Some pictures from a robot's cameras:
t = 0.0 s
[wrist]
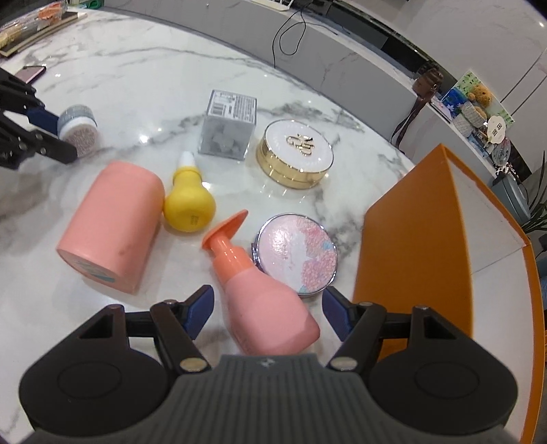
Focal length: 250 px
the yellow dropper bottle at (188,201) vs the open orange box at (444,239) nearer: the open orange box
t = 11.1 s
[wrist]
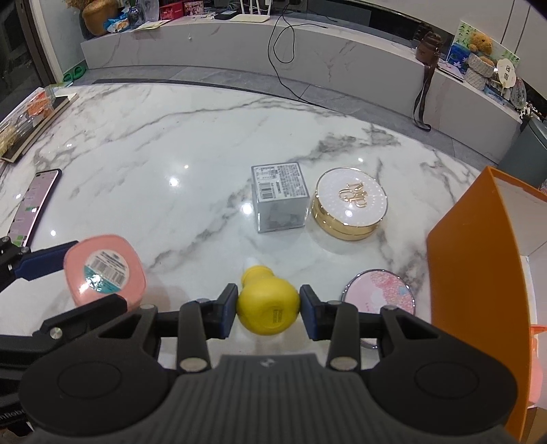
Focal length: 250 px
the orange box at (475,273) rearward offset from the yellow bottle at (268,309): 2.8 cm
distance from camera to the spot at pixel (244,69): 120.7 cm
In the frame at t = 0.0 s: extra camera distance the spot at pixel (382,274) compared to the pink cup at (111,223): 5.8 cm
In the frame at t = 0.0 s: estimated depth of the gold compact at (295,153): 23.1 cm
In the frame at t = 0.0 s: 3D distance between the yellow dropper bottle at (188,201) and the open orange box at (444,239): 16.7 cm
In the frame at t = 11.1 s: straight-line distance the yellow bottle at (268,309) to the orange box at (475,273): 16.2 cm
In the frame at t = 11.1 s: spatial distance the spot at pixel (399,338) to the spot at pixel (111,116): 50.0 cm
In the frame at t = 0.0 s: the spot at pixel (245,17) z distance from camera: 101.1 cm
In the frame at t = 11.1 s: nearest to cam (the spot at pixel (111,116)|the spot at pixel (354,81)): the spot at pixel (111,116)
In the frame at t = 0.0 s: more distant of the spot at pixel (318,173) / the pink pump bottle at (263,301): the spot at pixel (318,173)
